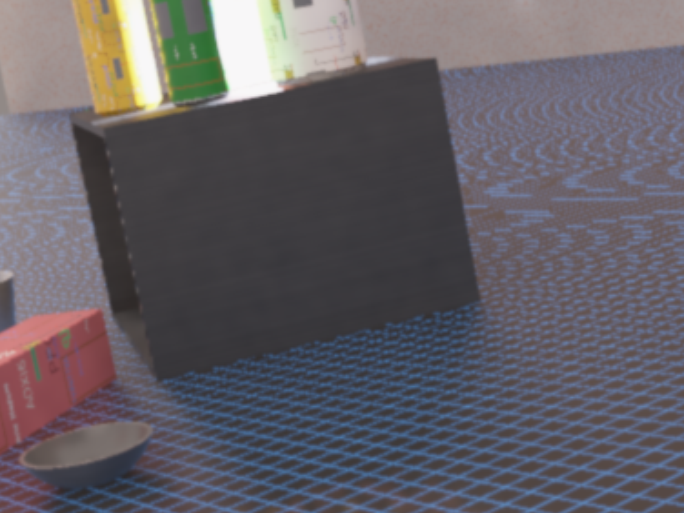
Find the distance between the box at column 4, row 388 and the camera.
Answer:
~1.20 m
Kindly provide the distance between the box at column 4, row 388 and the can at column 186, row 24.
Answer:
~0.35 m
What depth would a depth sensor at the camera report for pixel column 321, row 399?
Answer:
~1.18 m
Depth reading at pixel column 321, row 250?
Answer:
~1.35 m
